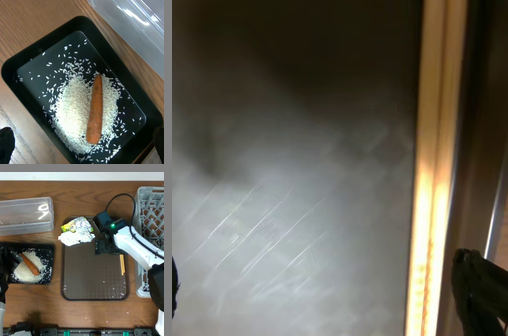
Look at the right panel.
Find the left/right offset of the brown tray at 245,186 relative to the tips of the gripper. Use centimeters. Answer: Left by 2.7 centimeters.
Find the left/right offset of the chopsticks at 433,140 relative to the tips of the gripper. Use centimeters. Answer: Right by 5.4 centimeters.
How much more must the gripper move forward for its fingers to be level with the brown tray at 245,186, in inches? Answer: 1.8 inches.
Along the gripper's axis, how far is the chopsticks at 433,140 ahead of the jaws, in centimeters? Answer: 5.1 centimeters.
